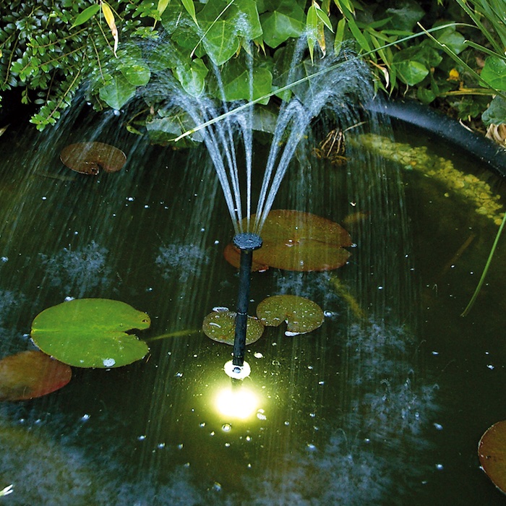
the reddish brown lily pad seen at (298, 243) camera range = 1399 mm.
